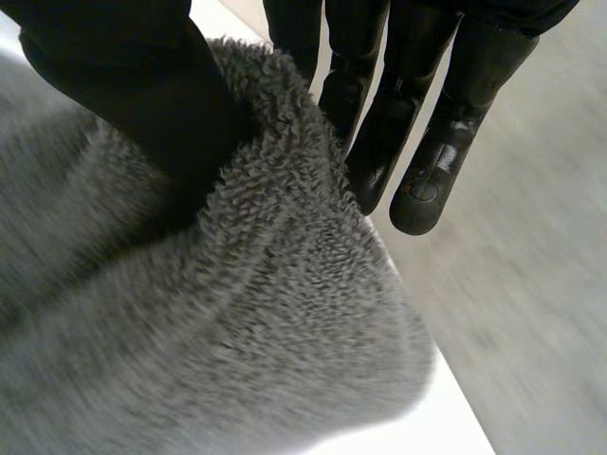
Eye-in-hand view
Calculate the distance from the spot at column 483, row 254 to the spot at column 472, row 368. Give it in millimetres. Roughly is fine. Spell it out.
one hundred eighty-one millimetres
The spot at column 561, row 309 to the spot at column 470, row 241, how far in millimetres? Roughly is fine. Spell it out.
one hundred fifty-seven millimetres
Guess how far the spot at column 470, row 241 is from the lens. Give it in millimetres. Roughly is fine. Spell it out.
six hundred fourteen millimetres
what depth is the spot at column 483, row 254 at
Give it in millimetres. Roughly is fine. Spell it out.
six hundred one millimetres
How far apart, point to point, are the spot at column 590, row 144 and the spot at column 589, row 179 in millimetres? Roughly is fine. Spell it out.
fifty-three millimetres
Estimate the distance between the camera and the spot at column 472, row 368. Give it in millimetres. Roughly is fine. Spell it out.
five hundred eighty-six millimetres
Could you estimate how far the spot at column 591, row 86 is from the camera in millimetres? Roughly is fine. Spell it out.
five hundred fifty millimetres
